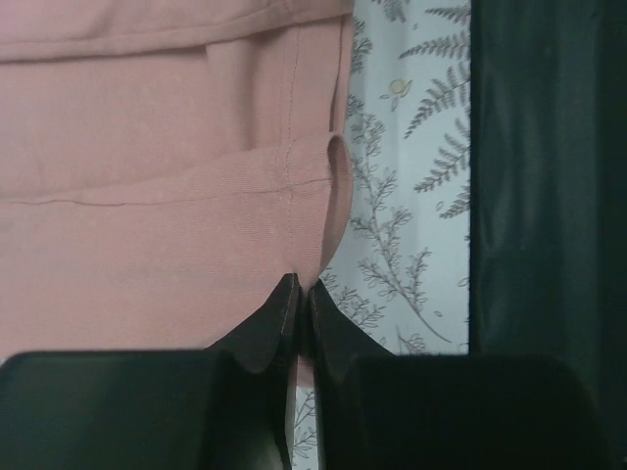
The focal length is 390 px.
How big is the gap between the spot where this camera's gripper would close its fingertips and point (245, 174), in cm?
6.6

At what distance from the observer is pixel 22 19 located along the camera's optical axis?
20.5 cm

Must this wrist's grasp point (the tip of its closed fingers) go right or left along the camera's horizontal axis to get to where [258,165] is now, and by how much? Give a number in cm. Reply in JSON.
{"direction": "left", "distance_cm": 2.1}

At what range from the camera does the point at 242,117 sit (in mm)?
191

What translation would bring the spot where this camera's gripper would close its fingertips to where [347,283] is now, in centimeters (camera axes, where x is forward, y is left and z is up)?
(5.8, -2.4, -0.6)

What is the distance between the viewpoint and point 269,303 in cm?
11.1

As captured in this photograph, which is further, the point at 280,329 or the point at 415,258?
the point at 415,258

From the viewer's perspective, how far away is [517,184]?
0.20 metres

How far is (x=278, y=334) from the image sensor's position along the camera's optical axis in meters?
0.09

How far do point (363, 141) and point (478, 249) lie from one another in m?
0.08

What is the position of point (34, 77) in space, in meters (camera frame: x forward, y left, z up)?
(0.206, 0.147, 0.087)

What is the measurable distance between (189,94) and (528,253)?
0.20 m

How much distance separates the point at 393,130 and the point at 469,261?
0.08 meters

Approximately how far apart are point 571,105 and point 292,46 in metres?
0.15

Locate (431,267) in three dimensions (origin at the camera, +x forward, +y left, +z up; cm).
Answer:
(20.5, -6.7, -1.6)

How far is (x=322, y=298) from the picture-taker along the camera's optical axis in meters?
0.12

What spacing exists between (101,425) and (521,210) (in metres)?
0.22

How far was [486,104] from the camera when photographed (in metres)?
0.20

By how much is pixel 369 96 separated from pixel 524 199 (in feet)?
0.32

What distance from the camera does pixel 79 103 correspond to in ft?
0.67

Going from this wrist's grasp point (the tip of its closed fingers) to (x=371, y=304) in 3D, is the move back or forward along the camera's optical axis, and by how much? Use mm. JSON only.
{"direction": "forward", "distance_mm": 57}

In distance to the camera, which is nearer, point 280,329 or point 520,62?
point 280,329

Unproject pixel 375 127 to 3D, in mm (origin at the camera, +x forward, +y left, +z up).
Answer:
(205, -37, 59)

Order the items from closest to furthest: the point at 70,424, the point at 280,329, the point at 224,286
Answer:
the point at 70,424, the point at 280,329, the point at 224,286

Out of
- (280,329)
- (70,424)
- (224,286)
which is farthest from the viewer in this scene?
(224,286)

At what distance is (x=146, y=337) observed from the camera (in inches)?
7.84

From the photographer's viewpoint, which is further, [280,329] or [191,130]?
[191,130]
